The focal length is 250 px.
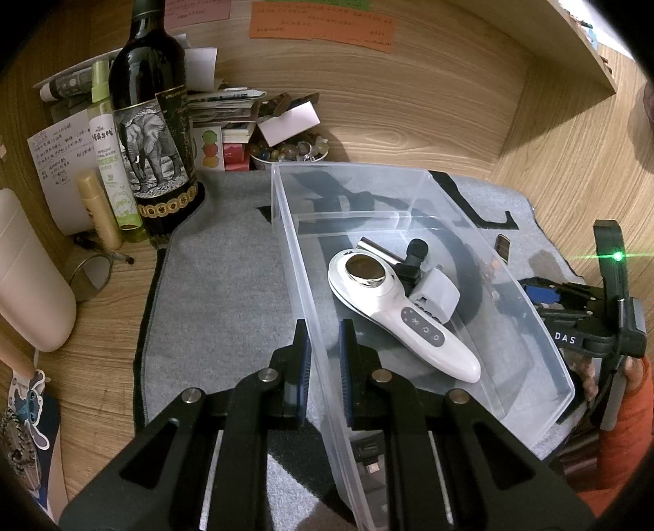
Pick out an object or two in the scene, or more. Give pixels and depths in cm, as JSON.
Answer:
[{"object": "pale plug adapter", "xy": [435, 294], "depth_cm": 18.0}, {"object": "grey felt mat", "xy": [220, 286], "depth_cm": 20.2}, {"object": "wooden tabletop", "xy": [117, 300], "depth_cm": 18.2}, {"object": "bin", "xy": [413, 184], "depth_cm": 24.7}]

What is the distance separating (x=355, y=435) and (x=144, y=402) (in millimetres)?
152

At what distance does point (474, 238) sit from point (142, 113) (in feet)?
0.941

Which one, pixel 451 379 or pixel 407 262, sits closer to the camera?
pixel 451 379

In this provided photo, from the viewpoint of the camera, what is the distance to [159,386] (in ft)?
0.448

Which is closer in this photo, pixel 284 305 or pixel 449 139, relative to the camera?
pixel 284 305

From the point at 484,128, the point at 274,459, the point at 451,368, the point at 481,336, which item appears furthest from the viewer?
the point at 484,128

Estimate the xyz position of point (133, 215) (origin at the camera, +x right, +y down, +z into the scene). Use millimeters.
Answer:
(-210, -53, 210)

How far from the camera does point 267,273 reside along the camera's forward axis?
0.712 feet

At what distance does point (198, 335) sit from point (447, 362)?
190 millimetres

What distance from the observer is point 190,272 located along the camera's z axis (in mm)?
203

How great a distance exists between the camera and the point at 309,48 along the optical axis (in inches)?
10.02

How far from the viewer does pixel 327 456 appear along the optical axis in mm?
124

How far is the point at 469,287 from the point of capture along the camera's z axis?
0.201 m

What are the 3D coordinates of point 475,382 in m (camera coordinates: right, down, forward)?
(0.128, 0.102, 0.172)

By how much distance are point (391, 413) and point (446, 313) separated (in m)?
0.138

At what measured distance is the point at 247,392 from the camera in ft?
0.225

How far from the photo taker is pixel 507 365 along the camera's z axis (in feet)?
0.519
